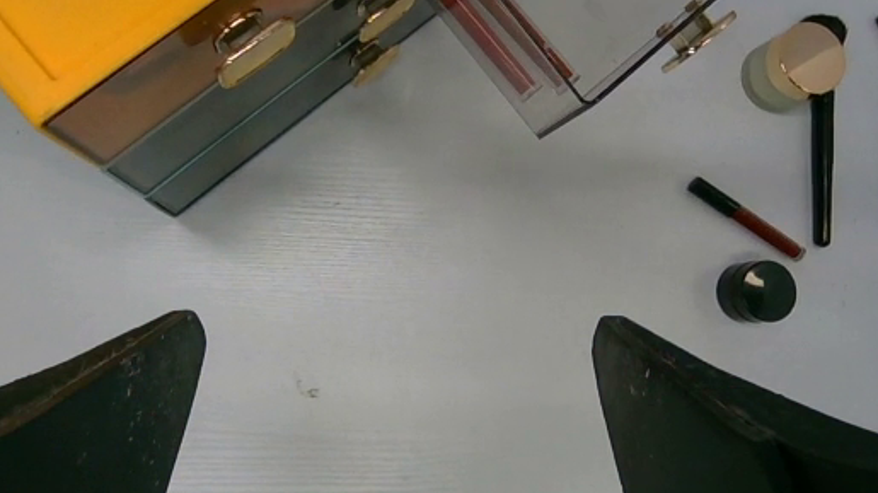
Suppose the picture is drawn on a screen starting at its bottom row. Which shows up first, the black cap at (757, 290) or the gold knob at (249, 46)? the black cap
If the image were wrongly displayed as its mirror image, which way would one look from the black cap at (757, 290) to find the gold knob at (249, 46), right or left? right
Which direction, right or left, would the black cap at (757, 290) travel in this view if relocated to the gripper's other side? left
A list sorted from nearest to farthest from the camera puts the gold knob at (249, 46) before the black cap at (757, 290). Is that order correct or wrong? correct
